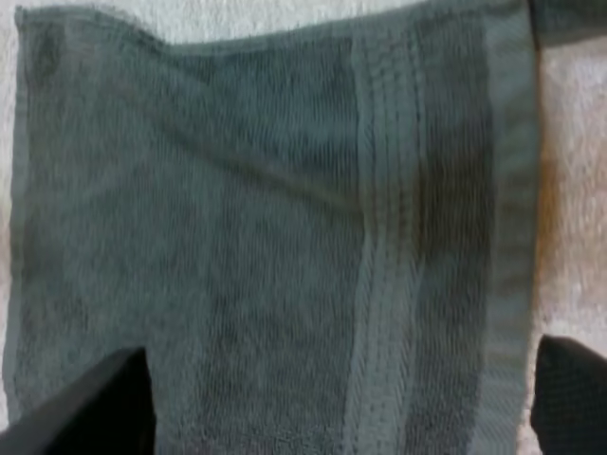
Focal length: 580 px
Distance of pixel x=583, y=208 from the lens, in inches? Return JSON. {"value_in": 9.2}
pixel x=362, y=111 vs pixel x=155, y=250, which is further away
Return JSON. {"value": "pixel x=155, y=250"}
How far does pixel x=364, y=140 lie from the point of view of this shot, in inches? Return JSON. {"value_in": 10.4}
closer to camera: pixel x=12, y=30 or pixel x=549, y=270? Return JSON. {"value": "pixel x=549, y=270"}
Measure how far pixel x=208, y=426 and pixel x=549, y=270 are from each other. Measure in inches. Return JSON. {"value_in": 7.6}
